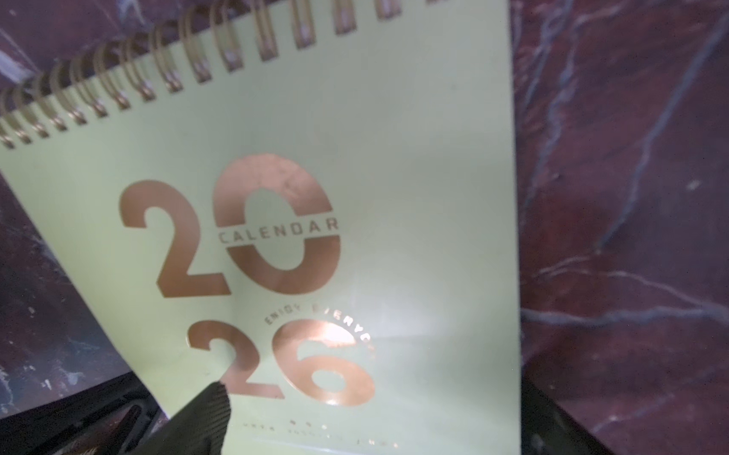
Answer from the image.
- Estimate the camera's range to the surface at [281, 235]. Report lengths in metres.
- 0.082 metres.
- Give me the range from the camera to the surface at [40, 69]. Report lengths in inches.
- 3.7 inches.
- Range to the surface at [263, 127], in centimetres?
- 7.1 centimetres.
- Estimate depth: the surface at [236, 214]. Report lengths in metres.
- 0.083 metres.
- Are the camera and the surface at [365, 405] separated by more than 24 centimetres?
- No.
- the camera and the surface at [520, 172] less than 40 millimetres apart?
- No.
